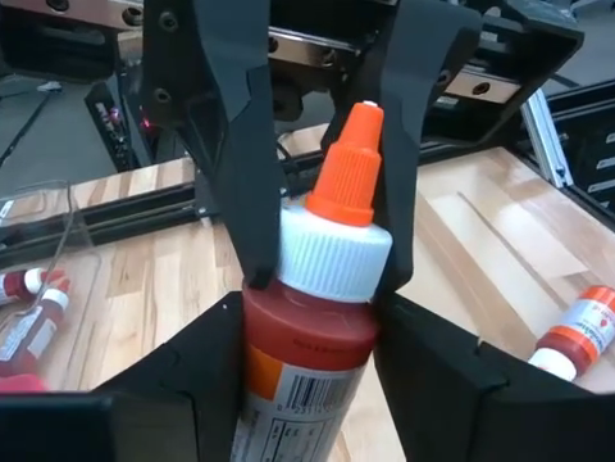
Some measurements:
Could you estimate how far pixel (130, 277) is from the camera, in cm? 48.8
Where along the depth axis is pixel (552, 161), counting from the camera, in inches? 20.5
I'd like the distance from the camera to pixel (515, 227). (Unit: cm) 47.0
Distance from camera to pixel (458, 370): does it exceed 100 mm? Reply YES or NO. NO
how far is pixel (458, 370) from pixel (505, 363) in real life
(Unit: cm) 0.9
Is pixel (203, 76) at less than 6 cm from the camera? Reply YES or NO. NO
